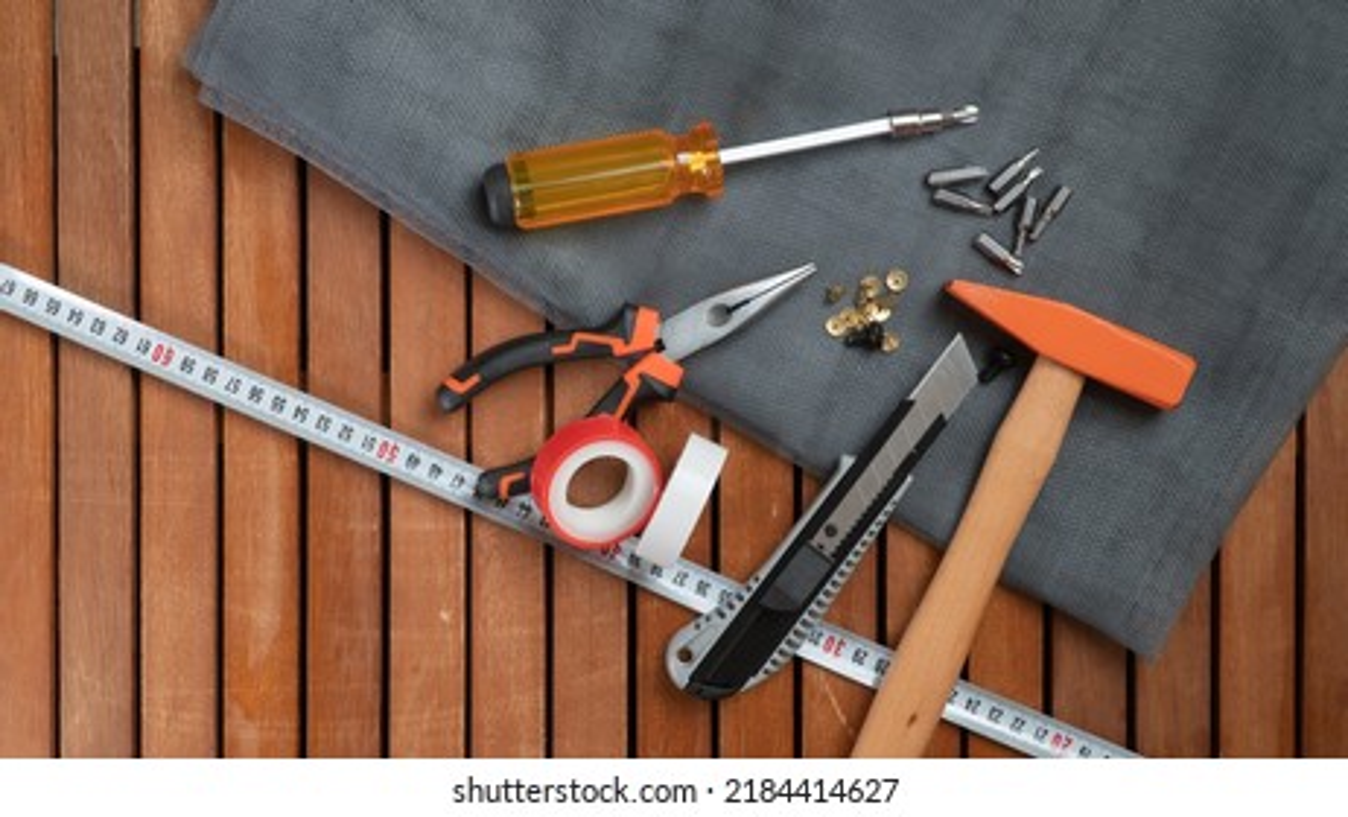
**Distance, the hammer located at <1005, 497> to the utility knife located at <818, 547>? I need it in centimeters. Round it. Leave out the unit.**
8

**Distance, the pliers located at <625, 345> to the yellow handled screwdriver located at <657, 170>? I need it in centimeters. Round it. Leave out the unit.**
7

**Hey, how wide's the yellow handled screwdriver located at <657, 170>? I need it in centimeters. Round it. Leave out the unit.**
3

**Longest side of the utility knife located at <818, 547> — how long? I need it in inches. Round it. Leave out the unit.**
7

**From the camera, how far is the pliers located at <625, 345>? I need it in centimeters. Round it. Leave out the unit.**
103

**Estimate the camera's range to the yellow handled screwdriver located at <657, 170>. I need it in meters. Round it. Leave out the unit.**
1.02

